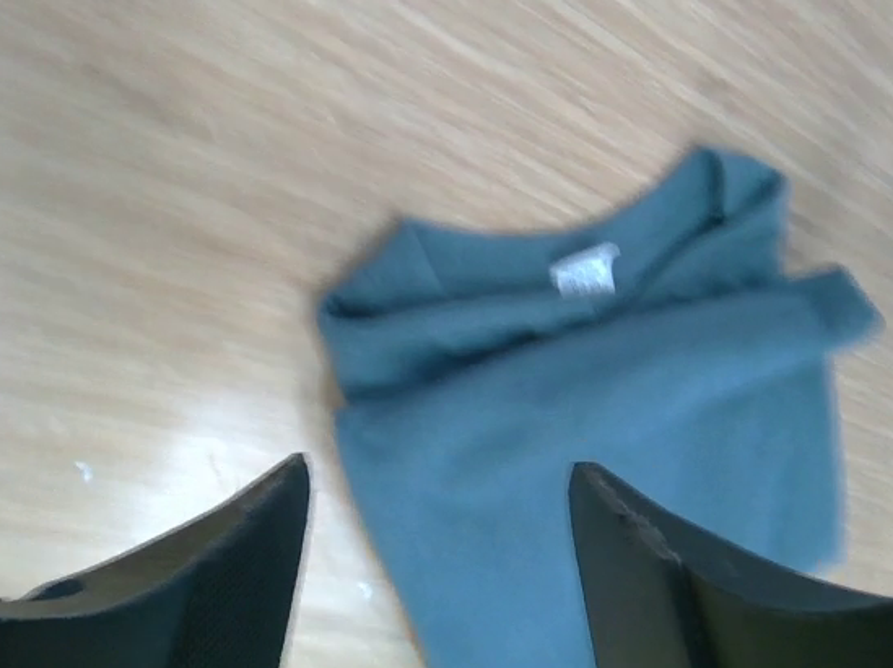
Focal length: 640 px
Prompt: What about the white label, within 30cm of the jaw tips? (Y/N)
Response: Y

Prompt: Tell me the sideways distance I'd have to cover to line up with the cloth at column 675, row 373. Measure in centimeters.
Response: 10.3 to the right

